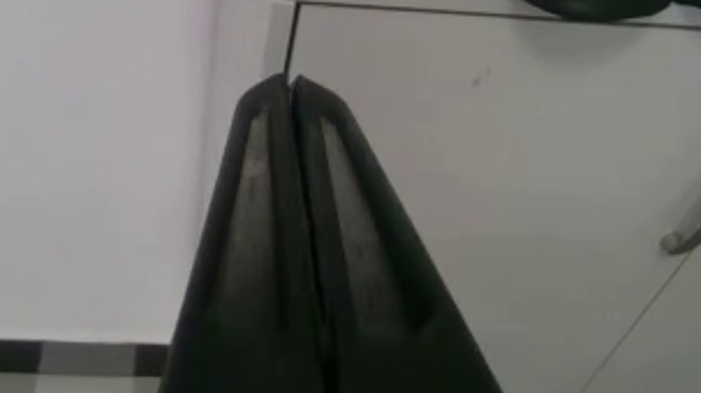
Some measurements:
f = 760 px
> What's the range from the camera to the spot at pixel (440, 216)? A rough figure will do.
Roughly 41 cm.
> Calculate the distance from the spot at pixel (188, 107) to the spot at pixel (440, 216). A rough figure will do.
Roughly 35 cm.
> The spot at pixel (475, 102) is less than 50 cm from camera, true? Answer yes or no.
Yes.
